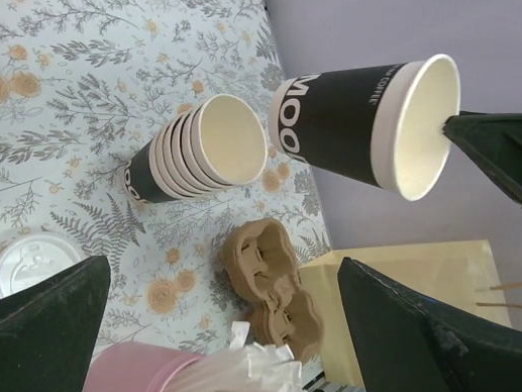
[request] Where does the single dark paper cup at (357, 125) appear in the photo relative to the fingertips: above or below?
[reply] The single dark paper cup at (357, 125) appears above the fingertips in the photo.
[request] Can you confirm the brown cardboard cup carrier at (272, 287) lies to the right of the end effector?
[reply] Yes
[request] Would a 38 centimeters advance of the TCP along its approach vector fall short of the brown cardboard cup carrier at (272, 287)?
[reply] No
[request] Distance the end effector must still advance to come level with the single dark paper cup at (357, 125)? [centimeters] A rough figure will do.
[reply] I'd say 12 centimeters.
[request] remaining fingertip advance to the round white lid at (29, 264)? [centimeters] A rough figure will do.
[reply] 14 centimeters along the approach axis.
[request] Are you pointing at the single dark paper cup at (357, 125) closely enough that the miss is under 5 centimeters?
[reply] No
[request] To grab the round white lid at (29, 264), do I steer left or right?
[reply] That's left.
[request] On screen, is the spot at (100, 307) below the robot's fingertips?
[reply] Yes.
